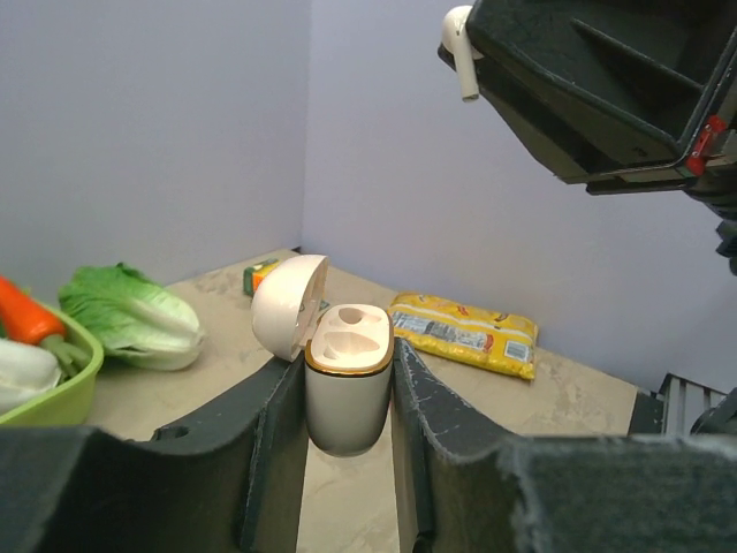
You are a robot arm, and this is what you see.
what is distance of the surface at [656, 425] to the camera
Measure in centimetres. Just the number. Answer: 57.1
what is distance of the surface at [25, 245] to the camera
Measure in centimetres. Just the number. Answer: 57.1
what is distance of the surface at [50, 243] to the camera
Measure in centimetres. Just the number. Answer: 59.3
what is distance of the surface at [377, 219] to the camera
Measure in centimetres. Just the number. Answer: 87.8
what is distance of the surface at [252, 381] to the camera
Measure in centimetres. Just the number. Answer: 10.5
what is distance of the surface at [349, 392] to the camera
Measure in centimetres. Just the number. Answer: 10.9
